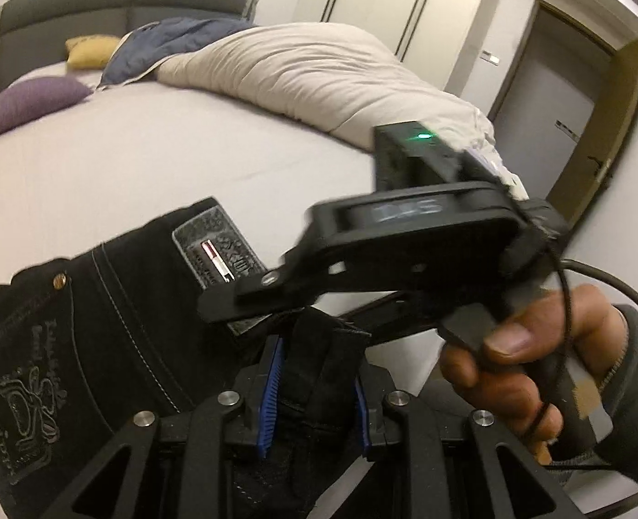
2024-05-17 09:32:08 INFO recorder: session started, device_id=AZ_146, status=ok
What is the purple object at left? A cushion
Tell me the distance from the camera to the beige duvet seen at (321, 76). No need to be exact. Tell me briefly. Approximately 58cm.
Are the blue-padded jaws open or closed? Partly open, around black fabric
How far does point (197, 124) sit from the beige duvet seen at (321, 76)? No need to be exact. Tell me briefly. 31cm
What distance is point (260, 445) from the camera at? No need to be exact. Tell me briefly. Estimated at 6cm.
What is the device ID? AZ_146
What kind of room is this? A bedroom
